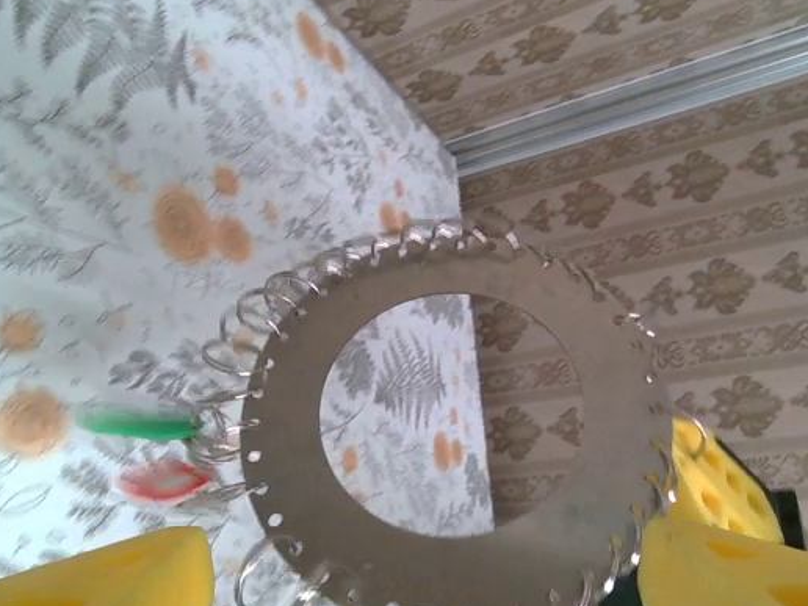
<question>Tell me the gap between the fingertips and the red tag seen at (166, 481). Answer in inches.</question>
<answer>10.0 inches</answer>
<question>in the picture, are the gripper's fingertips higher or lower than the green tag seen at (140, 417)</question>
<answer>lower</answer>
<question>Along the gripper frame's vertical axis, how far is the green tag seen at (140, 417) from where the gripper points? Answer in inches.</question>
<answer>4.0 inches down</answer>
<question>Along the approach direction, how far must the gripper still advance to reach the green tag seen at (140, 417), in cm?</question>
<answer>18.3 centimeters</answer>
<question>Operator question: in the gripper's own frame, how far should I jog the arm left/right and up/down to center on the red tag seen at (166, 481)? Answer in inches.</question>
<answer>5.1 inches left, then 5.3 inches down</answer>
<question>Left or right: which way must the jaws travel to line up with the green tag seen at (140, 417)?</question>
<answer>left</answer>
